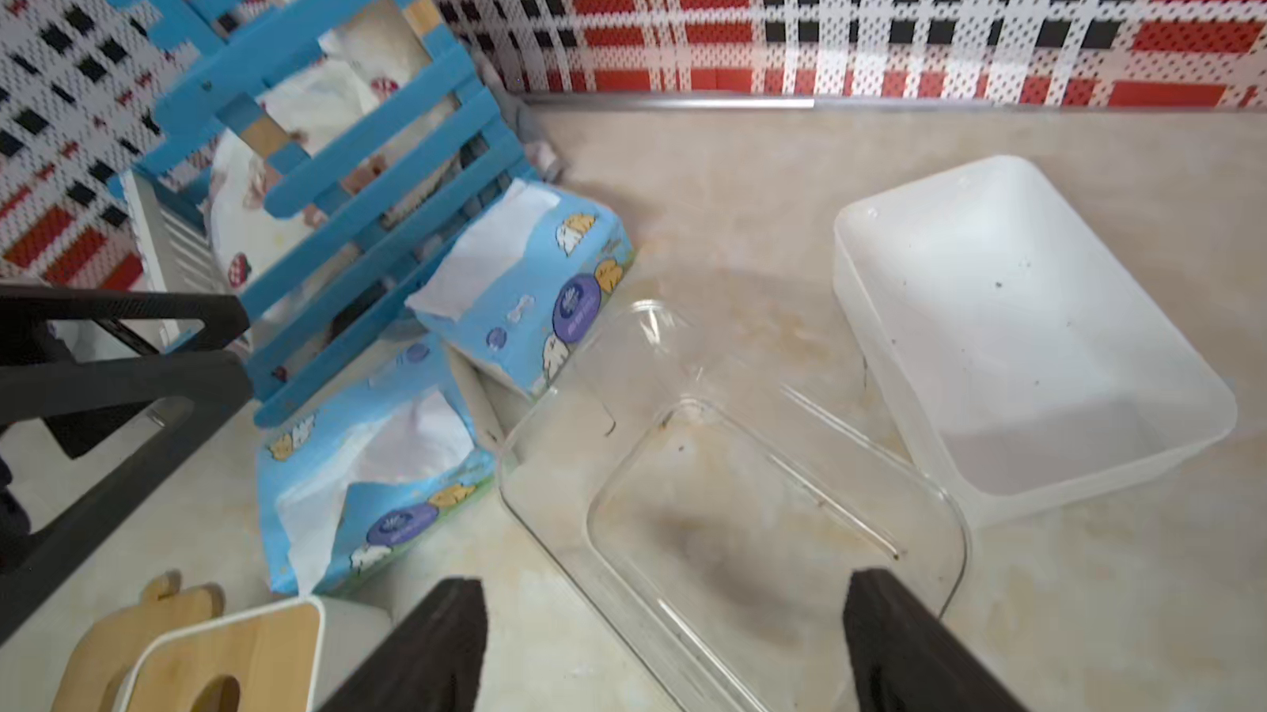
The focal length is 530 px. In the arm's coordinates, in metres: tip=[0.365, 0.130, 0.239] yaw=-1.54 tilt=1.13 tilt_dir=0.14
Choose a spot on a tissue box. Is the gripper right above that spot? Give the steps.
Tissue box: at (518, 331)
Spot straight below the gripper: (758, 702)
Error right in the picture: about -0.137 m
Error up in the picture: about 0.189 m
Picture right, in the arm's axes = (cos(yaw), sin(yaw)) = (cos(-1.54), sin(-1.54)) = (0.031, -1.000)
Picture up, in the arm's axes = (-sin(yaw), cos(yaw)) = (1.000, 0.031)
Move = error right * picture right + error up * picture up = -0.137 * (0.031, -1.000) + 0.189 * (1.000, 0.031) = (0.185, 0.143) m
Target = tip + move = (0.365, 0.130) + (0.185, 0.143) = (0.550, 0.273) m
Length of the move = sqrt(0.185^2 + 0.143^2) = 0.234 m
Lined up (within 0.02 m)? 0.234 >= 0.02, so no
